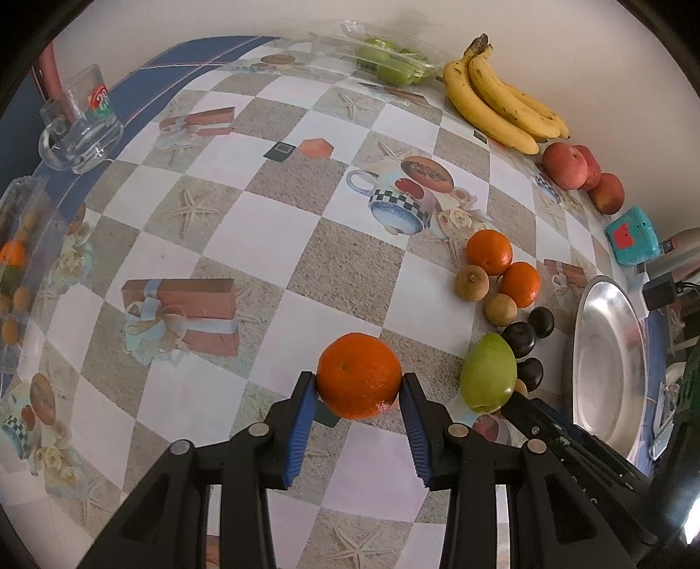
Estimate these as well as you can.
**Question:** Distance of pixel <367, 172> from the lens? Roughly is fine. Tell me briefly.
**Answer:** Pixel <367, 172> is at a depth of 21 cm.

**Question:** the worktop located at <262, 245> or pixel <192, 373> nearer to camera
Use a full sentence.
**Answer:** The worktop located at <262, 245> and pixel <192, 373> differ in depth, and the closer of them is pixel <192, 373>.

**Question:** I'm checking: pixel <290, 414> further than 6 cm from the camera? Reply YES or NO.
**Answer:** YES

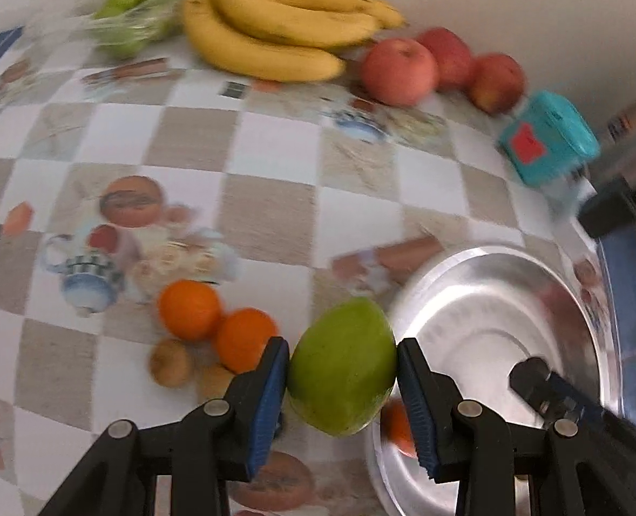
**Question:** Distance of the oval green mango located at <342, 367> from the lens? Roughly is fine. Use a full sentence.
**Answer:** The oval green mango located at <342, 367> is at a depth of 10 cm.

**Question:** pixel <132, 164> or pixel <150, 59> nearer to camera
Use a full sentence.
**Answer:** Pixel <132, 164> and pixel <150, 59> differ in depth, and the closer of them is pixel <132, 164>.

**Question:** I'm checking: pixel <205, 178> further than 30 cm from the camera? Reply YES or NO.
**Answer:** NO

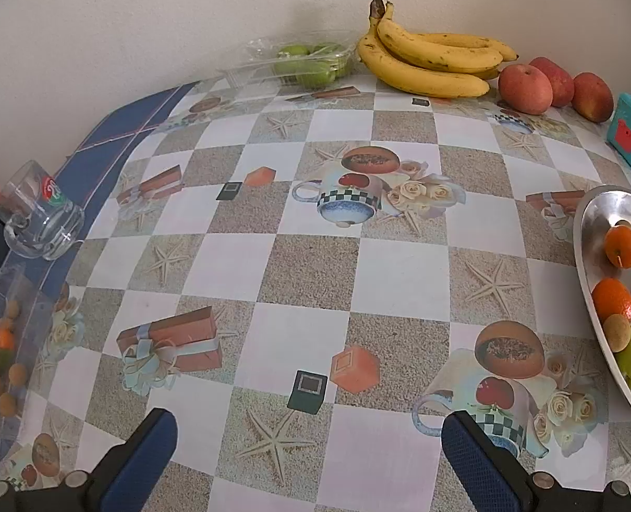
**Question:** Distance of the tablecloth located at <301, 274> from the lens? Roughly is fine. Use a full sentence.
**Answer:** The tablecloth located at <301, 274> is at a depth of 23 cm.

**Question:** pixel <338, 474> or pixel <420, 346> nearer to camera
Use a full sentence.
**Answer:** Pixel <338, 474> and pixel <420, 346> differ in depth, and the closer of them is pixel <338, 474>.

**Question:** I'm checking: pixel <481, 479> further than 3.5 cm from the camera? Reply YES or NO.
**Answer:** YES

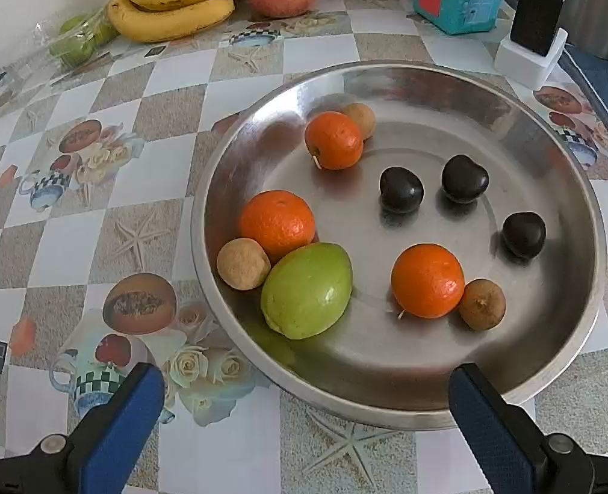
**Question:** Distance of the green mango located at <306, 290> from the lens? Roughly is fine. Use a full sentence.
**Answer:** The green mango located at <306, 290> is at a depth of 16 cm.

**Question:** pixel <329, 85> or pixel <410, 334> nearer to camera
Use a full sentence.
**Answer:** Pixel <329, 85> and pixel <410, 334> differ in depth, and the closer of them is pixel <410, 334>.

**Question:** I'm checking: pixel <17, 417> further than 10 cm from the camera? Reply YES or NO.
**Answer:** YES

